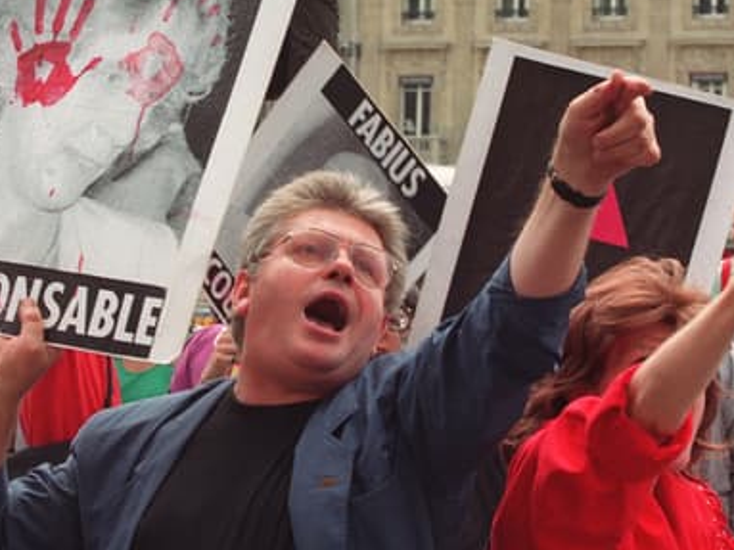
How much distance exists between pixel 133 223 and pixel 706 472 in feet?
11.5

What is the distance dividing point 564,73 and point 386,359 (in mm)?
1182

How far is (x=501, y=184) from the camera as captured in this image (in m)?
4.65

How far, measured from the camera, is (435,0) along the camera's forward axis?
5618 centimetres

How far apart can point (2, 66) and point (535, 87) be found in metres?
1.10

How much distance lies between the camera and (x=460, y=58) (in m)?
55.6

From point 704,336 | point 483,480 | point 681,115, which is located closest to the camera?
point 704,336

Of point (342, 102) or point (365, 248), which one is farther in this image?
point (342, 102)

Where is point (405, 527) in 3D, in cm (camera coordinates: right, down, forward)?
(6, 37, 358)

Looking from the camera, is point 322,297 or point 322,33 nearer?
point 322,297

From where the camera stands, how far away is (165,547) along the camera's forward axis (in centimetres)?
370

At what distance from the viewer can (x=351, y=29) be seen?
5647 centimetres

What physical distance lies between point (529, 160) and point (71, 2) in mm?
952

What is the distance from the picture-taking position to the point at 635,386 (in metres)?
3.54

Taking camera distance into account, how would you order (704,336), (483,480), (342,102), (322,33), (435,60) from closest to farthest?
(704,336) → (483,480) → (342,102) → (322,33) → (435,60)

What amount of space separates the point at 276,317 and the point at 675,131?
1.59m

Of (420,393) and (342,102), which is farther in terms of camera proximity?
(342,102)

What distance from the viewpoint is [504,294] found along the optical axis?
344cm

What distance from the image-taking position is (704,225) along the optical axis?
499 cm

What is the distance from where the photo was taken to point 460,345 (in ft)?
11.5

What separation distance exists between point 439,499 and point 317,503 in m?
0.21

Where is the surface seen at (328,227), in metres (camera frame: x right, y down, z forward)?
(-0.06, -0.08, 3.80)

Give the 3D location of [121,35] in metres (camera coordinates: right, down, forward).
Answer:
(-0.43, -0.42, 4.21)
